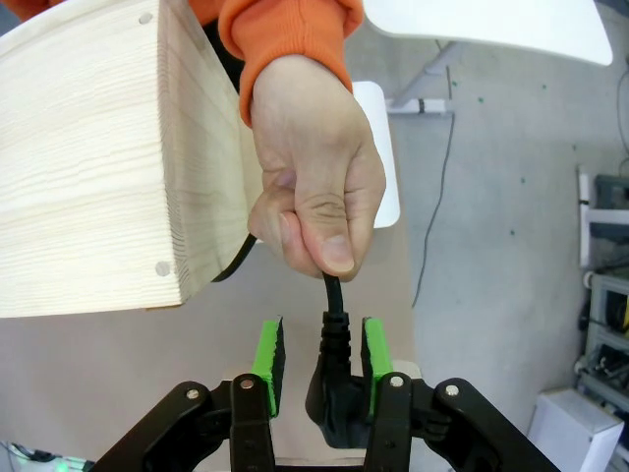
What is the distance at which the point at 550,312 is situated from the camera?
1.52 m

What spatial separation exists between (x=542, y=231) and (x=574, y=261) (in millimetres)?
294

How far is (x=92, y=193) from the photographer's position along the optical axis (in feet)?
0.53

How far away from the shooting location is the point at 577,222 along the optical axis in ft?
4.90

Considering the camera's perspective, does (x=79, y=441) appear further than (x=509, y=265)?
No

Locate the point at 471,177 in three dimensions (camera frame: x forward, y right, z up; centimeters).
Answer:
(144.6, 68.7, 29.0)

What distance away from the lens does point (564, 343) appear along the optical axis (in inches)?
60.60

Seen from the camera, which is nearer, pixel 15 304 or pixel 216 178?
pixel 15 304

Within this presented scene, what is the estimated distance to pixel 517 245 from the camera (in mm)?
1480

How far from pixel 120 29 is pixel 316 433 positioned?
1.965ft

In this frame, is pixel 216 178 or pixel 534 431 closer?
pixel 216 178

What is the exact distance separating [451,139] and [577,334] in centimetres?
129.1

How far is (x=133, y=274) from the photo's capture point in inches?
6.61

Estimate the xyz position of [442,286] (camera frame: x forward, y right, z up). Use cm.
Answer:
(147.9, 55.7, -18.9)

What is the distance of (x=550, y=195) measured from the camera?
147.2 cm

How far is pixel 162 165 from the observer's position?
0.17 meters

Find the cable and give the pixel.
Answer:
(334, 308)

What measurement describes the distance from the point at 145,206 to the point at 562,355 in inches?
82.36
